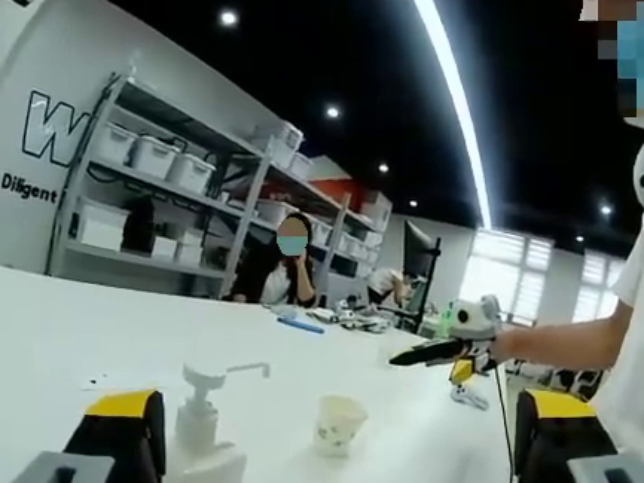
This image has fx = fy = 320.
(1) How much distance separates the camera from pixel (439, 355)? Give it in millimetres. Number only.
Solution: 487
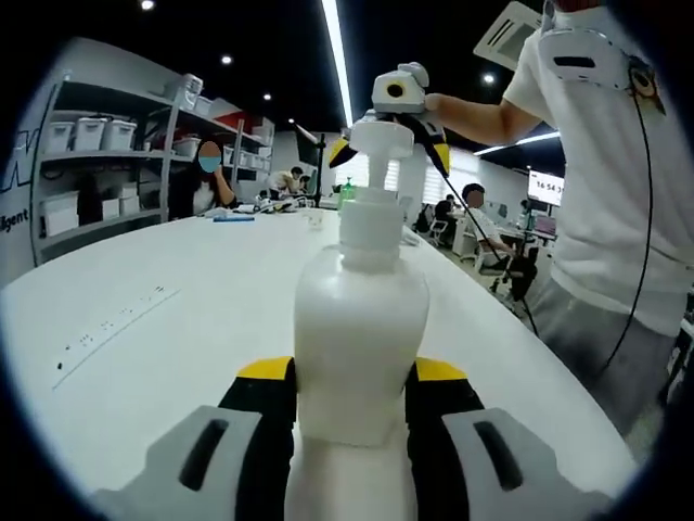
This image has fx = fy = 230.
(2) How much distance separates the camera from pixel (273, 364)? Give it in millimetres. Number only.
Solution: 97
